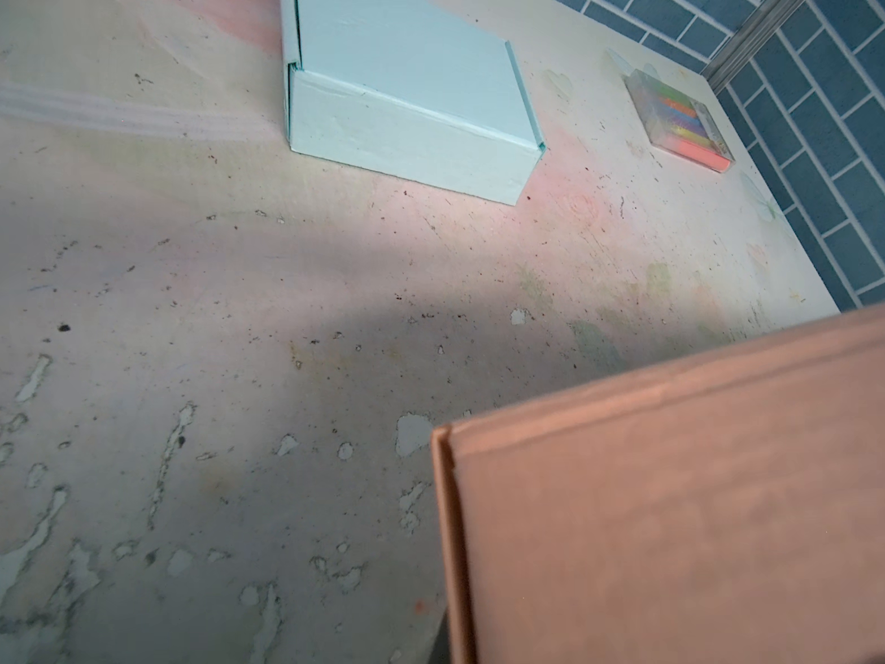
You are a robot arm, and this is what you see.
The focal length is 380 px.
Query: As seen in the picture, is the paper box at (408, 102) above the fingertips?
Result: Yes.
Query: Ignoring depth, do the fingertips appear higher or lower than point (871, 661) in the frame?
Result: Higher.
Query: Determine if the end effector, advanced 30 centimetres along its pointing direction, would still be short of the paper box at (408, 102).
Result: No.
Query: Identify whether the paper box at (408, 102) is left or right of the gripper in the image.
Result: Left.
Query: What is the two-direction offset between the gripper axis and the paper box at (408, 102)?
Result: Left: 3.7 centimetres, up: 11.7 centimetres.
